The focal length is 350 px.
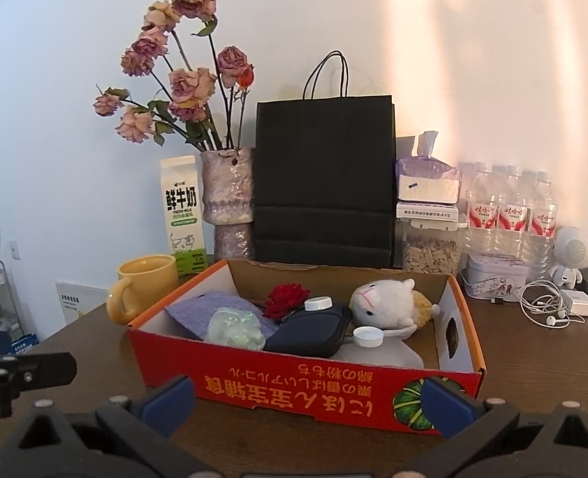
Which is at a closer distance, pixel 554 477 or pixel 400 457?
pixel 554 477

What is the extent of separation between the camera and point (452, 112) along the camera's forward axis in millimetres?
599

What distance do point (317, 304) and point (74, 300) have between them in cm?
117.8

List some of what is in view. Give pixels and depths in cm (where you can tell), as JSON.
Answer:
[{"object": "dark pouch", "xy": [312, 334], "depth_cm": 30.3}, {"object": "white plush toy", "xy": [384, 303], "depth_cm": 32.9}, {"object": "purple cloth", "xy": [209, 310]}, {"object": "red flower", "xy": [286, 299], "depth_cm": 39.9}, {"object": "crumpled greenish plastic bag", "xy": [237, 329], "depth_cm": 30.1}]

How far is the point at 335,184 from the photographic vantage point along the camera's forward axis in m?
0.599

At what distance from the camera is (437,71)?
1.934 feet

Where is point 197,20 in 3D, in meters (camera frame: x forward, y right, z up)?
(0.725, -0.241, 0.559)

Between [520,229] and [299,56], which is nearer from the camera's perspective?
[520,229]

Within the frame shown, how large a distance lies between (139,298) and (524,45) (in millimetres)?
840

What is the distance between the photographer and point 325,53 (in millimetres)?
656

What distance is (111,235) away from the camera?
984 mm

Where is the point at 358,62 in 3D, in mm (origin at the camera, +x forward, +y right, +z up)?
(638, 124, 366)

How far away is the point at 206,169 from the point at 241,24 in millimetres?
373

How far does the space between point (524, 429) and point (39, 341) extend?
6.436 ft

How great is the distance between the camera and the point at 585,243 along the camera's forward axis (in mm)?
493

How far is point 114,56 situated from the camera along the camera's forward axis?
2.768ft

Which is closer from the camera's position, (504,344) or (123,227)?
(504,344)

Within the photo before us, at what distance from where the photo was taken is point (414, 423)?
24.7 cm
